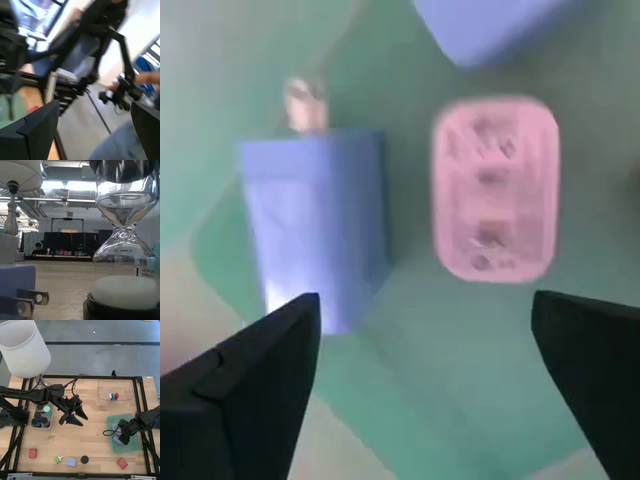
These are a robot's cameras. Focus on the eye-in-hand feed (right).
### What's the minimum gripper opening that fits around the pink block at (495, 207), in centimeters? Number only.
2.8

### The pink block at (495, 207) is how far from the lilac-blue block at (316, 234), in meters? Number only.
0.048

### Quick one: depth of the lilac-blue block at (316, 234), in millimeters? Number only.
116

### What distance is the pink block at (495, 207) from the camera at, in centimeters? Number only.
9.8

